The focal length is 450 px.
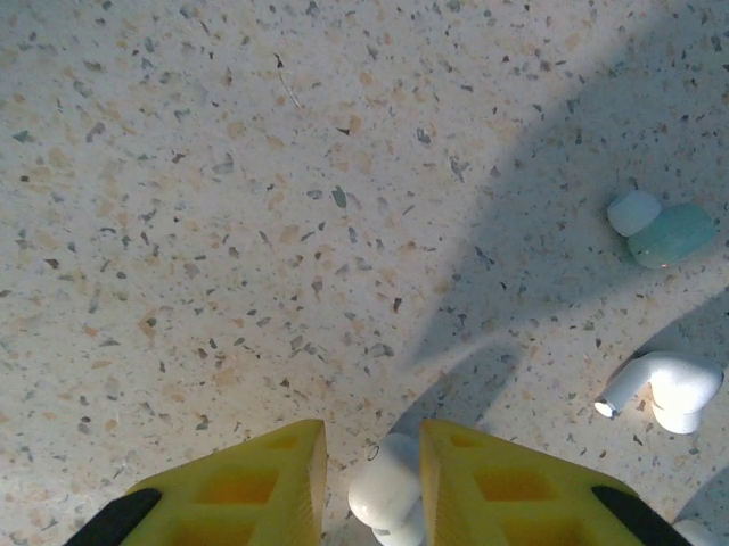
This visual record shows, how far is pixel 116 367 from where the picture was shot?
97 millimetres

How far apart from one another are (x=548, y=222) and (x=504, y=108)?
1.27 inches

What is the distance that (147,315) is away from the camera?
0.10m

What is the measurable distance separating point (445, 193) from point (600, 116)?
0.170ft

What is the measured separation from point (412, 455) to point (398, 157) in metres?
0.07

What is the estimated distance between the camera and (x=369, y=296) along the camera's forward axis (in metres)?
0.11

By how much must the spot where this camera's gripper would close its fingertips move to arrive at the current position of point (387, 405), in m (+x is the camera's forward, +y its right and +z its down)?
(0.017, 0.004, -0.003)

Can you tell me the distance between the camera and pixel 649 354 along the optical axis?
0.12 m

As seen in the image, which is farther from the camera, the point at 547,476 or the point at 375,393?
the point at 375,393

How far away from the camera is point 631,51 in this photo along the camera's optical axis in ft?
0.41

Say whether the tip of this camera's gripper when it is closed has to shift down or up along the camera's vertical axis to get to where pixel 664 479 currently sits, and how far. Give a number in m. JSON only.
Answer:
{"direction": "down", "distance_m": 0.025}

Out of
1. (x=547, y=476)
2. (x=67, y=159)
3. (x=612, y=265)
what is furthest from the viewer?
(x=612, y=265)

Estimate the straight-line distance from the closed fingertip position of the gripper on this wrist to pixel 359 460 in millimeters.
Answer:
19

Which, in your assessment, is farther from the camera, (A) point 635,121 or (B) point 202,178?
(A) point 635,121

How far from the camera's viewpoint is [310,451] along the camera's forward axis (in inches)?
2.96

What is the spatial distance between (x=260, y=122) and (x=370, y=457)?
0.08 m

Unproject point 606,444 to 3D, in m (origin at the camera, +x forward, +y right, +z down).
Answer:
(0.125, 0.068, 0.047)

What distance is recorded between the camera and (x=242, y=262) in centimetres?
10.2

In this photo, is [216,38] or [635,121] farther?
[635,121]

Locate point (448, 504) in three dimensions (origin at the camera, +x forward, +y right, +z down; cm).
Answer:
(6.5, 1.2, 3.3)

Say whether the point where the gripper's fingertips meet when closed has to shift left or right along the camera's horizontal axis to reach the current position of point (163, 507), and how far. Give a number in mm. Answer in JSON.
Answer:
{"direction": "left", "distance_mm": 29}

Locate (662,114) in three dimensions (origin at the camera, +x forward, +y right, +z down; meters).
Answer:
(0.127, 0.086, -0.047)

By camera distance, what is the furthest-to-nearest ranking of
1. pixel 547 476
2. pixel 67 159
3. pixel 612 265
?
pixel 612 265
pixel 67 159
pixel 547 476

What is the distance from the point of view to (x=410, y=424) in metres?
0.11

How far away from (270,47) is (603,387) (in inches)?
4.90

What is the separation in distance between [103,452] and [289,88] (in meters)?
0.09

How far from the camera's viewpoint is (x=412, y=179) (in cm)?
11.1
